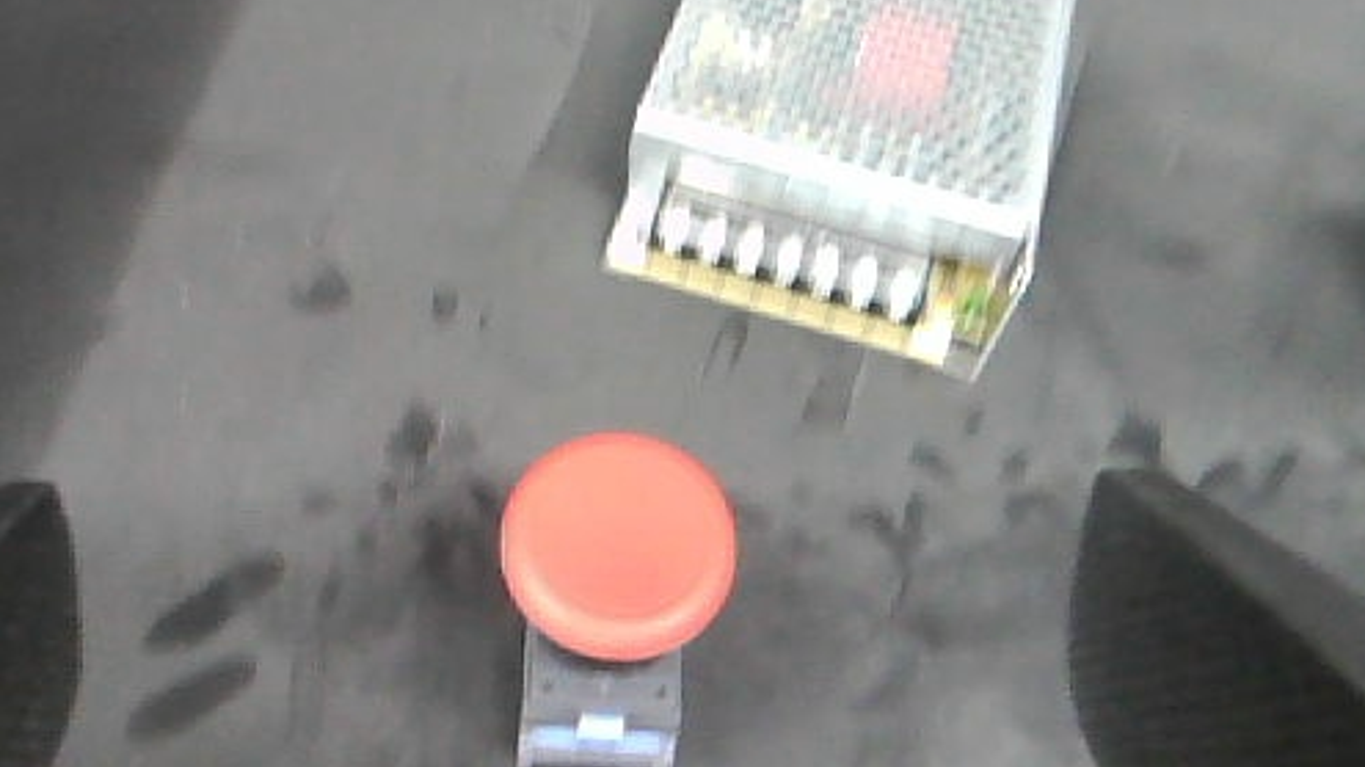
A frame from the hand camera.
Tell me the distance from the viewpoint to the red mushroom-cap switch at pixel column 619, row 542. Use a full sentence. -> From the lens, the red mushroom-cap switch at pixel column 619, row 542 is about 225mm away.
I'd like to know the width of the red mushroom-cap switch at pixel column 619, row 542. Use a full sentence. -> Measured across, the red mushroom-cap switch at pixel column 619, row 542 comes to 38mm.
